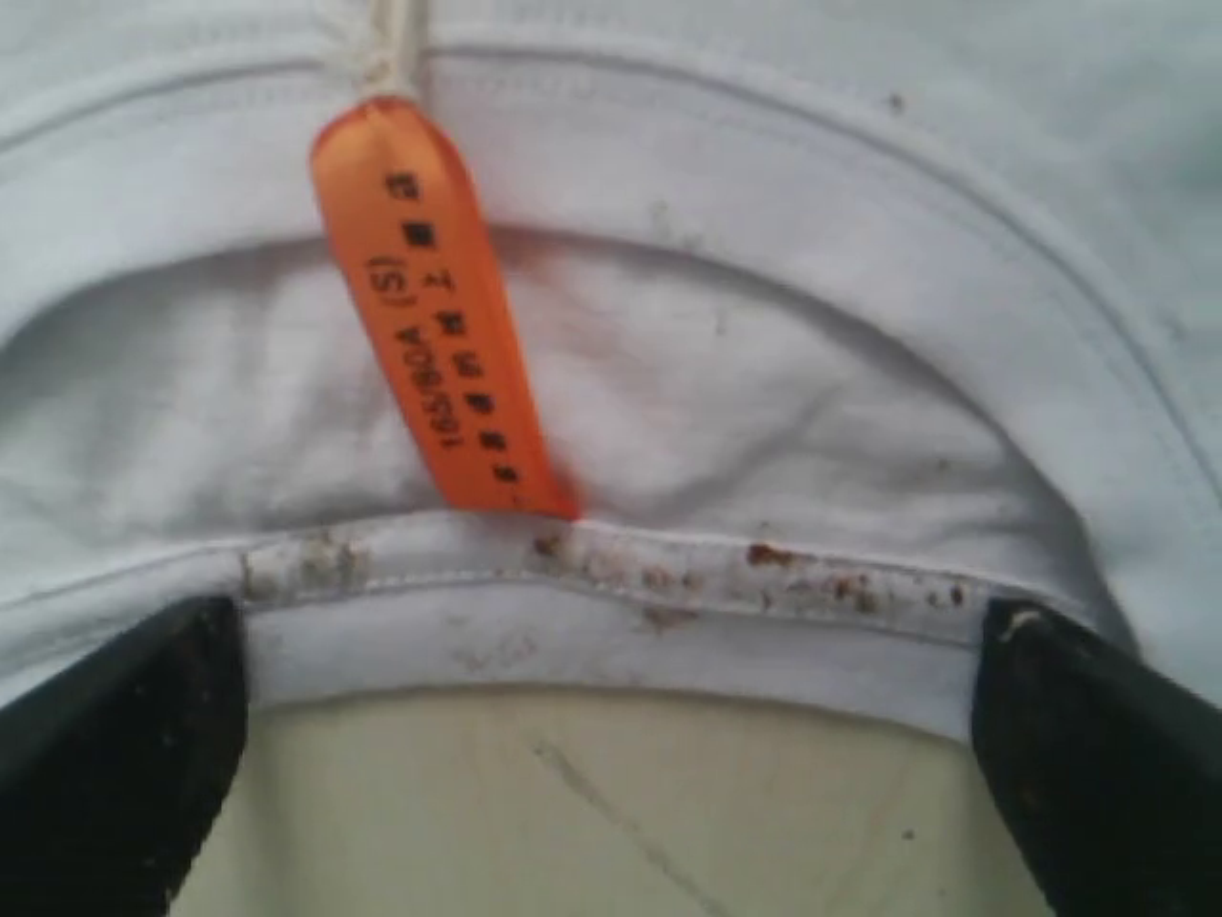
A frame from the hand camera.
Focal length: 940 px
**will need to grip the orange neck tag near (430,304), how wide is it
Reply in plain English.**
I'd estimate 14mm.

**How far does the orange neck tag near (430,304) extend at its longest? Reply in plain English.**
Approximately 46mm.

**Give the depth of the collar near (631,593) relative to the camera. Reply in plain English.**
I'd say 115mm.

